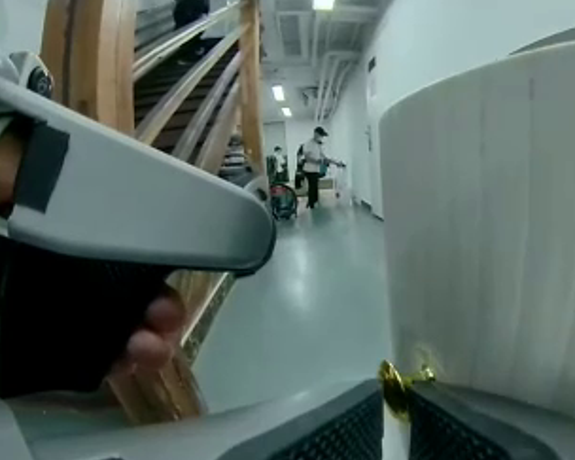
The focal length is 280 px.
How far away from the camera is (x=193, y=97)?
1416mm

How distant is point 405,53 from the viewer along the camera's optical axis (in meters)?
1.930

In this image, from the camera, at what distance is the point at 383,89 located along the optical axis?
2627 mm

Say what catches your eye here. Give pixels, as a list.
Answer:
- knob (398, 383)

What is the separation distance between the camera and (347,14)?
278.9 centimetres

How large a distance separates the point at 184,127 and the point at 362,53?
3.135 m

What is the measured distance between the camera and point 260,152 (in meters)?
2.637

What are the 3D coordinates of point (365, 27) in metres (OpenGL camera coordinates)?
(0.780, 2.567, -3.125)

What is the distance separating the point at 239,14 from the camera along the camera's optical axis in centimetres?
222.5

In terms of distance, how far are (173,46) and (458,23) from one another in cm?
133.4

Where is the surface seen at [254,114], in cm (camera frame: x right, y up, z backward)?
(-32.5, 99.4, -253.4)

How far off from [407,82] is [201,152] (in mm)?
1564

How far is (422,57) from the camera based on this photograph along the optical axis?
1624mm

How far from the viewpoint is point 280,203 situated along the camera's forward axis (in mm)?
3973
